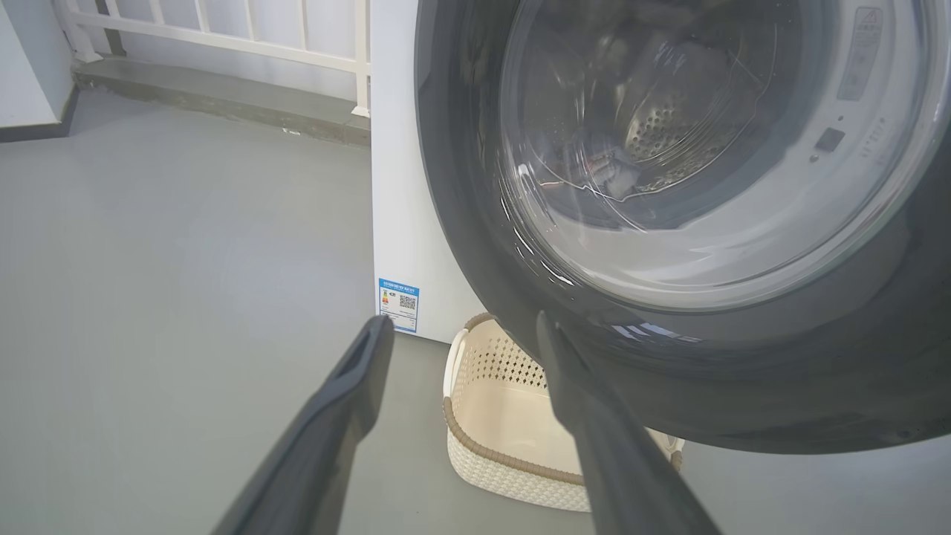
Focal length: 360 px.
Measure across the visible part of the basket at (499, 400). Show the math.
Real size ≈ 22.5 cm
Edges: (478, 316), (524, 501)
Size in pixels = √((524 - 478)² + (501 - 316)²) = 191 px
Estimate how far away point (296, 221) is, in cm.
84.2
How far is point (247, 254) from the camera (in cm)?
72.8
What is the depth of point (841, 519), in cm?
48.0
